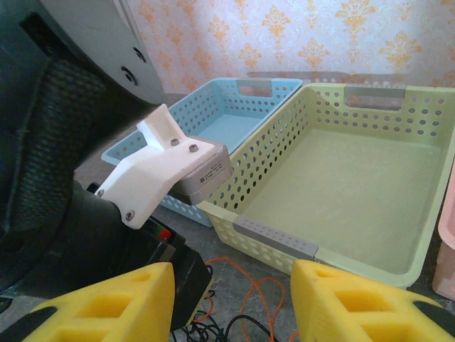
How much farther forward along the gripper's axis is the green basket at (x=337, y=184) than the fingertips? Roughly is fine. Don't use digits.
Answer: twenty-five centimetres
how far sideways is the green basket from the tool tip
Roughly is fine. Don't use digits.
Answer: right fourteen centimetres
